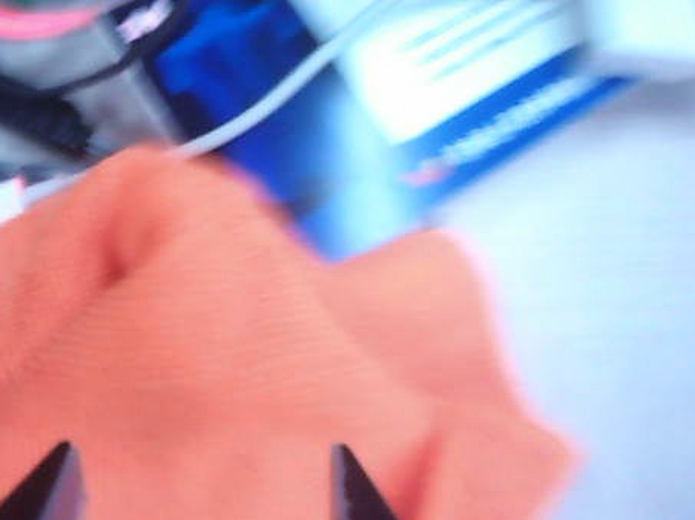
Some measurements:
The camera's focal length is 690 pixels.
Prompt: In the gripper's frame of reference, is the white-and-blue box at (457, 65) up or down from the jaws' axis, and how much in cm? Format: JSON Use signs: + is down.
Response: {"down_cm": -1.0}

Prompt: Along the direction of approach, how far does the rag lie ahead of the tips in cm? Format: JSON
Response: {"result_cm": 3.7}

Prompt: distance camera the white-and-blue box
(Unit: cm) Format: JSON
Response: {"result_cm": 19.8}

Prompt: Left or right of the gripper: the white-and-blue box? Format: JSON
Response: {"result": "right"}

